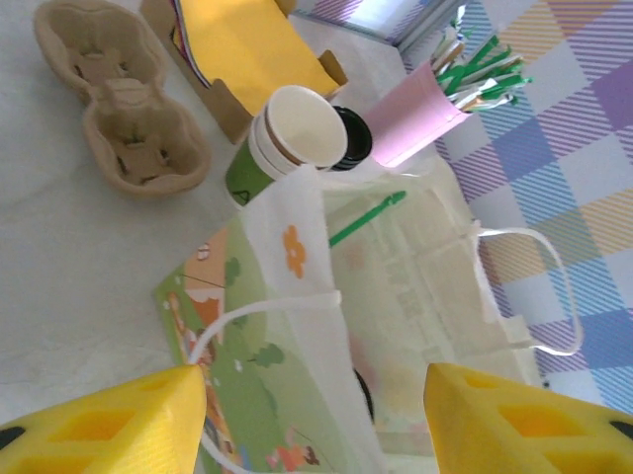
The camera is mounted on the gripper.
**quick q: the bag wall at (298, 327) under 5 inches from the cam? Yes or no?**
no

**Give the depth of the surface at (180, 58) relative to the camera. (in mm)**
471 millimetres

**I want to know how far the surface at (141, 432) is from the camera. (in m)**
0.062 metres

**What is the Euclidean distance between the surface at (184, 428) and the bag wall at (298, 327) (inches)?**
4.7 inches

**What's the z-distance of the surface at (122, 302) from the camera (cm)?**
35.6 centimetres

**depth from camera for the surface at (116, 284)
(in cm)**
35.8 centimetres

